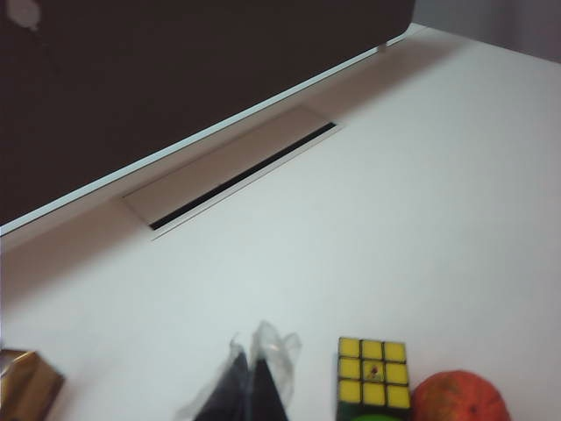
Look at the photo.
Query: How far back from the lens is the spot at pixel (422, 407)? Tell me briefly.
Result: About 0.31 metres.
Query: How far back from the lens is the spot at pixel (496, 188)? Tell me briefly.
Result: About 0.57 metres.
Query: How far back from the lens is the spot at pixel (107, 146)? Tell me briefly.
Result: About 0.56 metres.
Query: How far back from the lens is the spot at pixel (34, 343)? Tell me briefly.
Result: About 0.42 metres.
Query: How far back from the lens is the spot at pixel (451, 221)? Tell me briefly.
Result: About 0.53 metres.
